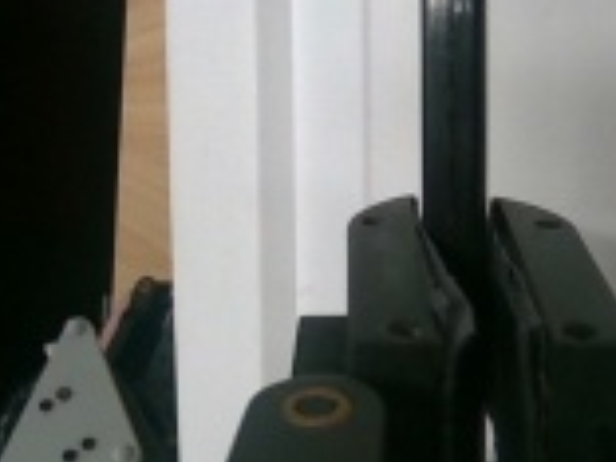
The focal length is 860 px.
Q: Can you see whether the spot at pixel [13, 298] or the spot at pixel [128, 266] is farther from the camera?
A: the spot at pixel [13, 298]
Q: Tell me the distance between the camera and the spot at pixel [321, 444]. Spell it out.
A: seven centimetres
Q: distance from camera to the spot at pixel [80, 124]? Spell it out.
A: one hundred seventeen centimetres
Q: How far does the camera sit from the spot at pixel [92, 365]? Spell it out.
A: thirty centimetres
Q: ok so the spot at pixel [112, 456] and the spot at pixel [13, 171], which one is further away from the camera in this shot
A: the spot at pixel [13, 171]
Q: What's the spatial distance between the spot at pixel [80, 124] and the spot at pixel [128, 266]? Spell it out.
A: seventy-five centimetres
